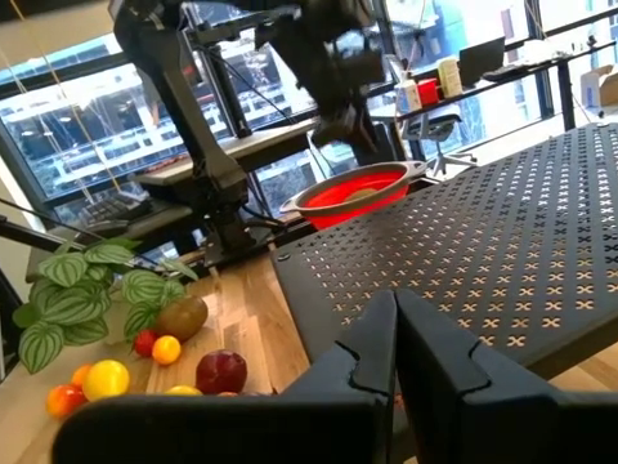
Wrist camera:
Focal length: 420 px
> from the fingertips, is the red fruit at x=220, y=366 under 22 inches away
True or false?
True
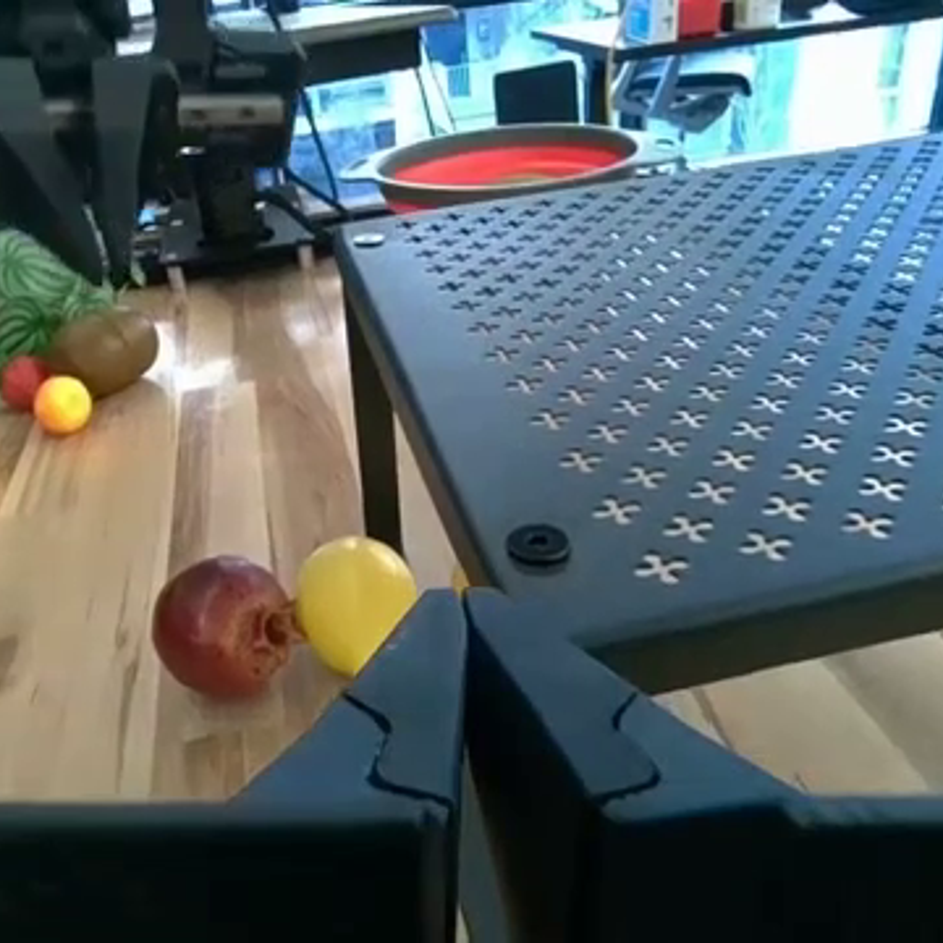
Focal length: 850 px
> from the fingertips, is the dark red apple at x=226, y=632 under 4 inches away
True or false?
False
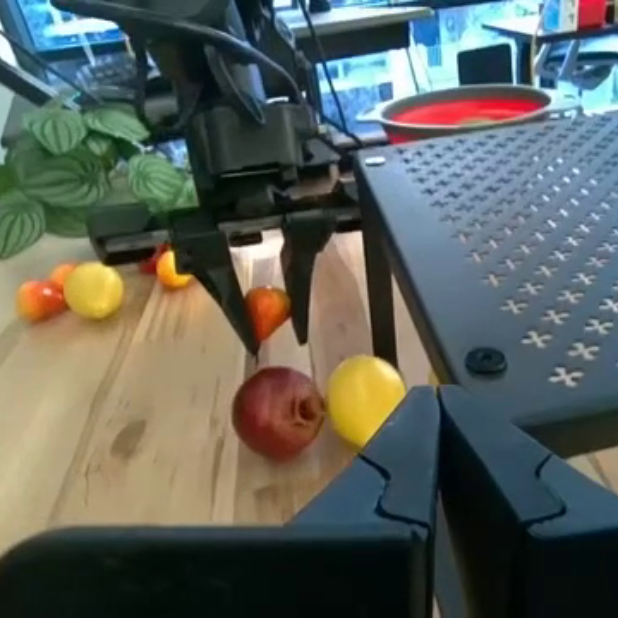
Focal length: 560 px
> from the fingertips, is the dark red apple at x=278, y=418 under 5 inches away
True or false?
False
